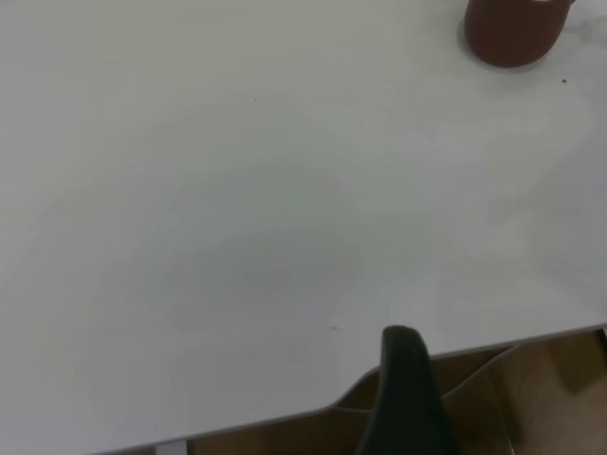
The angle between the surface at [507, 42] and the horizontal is 83°.
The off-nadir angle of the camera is 27°.
